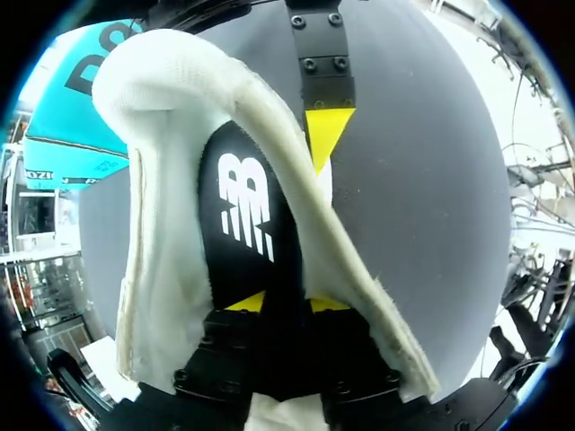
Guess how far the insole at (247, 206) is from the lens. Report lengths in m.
About 0.11 metres from the camera.
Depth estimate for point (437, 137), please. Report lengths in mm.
106 millimetres or so.
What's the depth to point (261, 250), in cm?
Roughly 11 centimetres from the viewpoint.
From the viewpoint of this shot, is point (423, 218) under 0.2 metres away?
yes
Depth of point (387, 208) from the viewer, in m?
Point (387, 208) sits about 0.12 metres away.
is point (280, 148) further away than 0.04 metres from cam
yes
